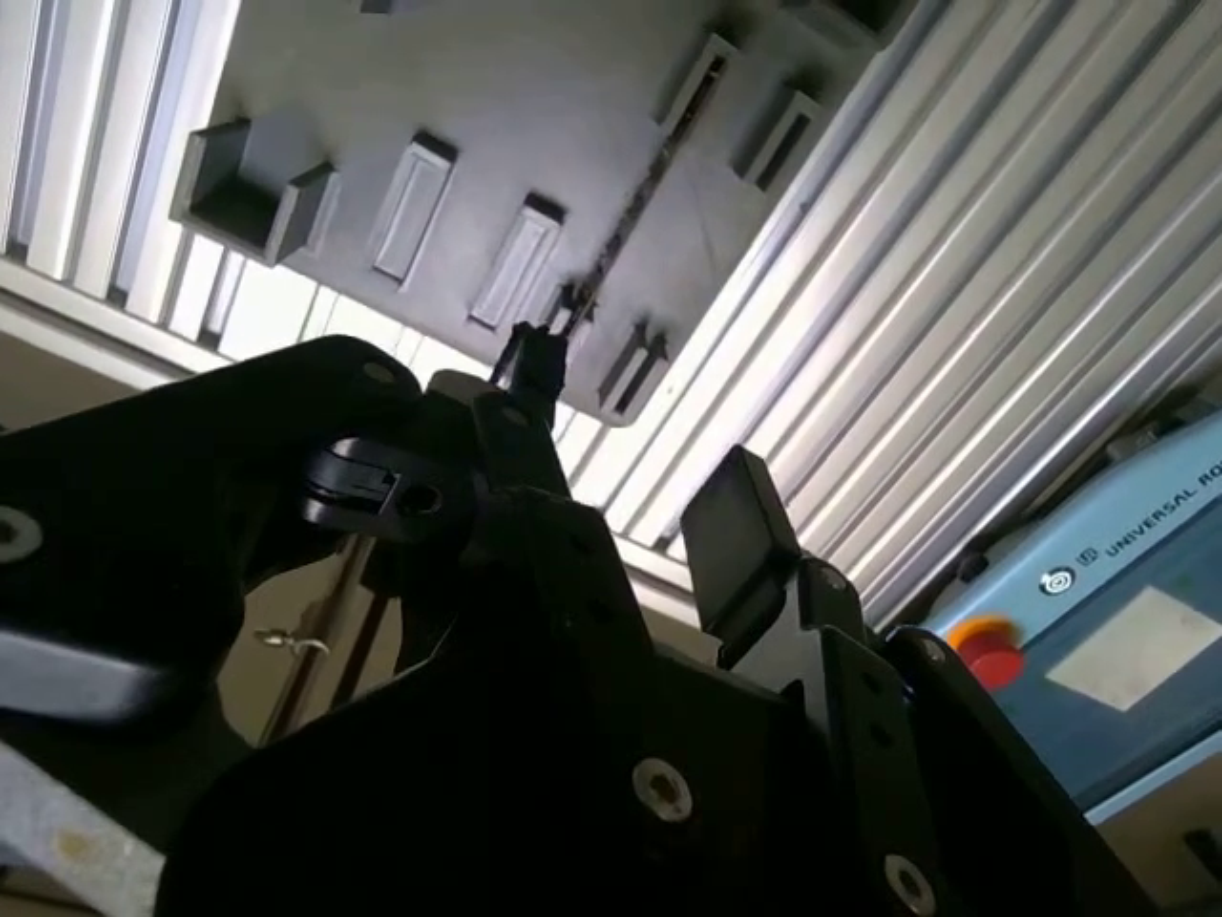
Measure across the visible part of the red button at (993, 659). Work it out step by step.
Physical size ≈ 2.9 cm
Edges: (978, 632), (1007, 684)
Apparent size = √((1007 − 978)² + (684 − 632)²) = 60 px
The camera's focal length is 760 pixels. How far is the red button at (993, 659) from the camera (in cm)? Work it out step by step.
Distance = focal length × physical size / apparent size = 760 × 2.9 / 60 = 36.7 cm
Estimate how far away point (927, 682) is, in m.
0.105
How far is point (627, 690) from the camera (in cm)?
7.1
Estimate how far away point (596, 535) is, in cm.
9.2
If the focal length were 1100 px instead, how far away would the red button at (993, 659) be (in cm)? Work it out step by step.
Distance = focal length × physical size / apparent size = 1100 × 2.9 / 60 = 53.2 cm
